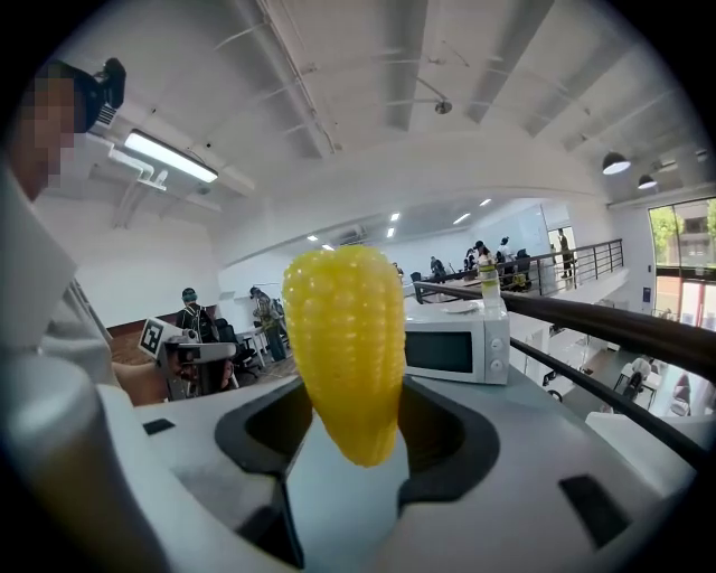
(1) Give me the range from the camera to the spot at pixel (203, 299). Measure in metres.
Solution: 2.335 m
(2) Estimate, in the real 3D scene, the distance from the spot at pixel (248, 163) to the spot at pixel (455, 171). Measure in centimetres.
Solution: 325.9 cm
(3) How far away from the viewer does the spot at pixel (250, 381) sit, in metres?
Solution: 2.214 m
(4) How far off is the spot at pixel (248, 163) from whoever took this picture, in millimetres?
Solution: 1949 mm
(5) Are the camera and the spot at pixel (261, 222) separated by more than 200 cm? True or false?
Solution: true
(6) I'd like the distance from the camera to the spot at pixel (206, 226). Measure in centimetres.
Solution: 258.9 cm
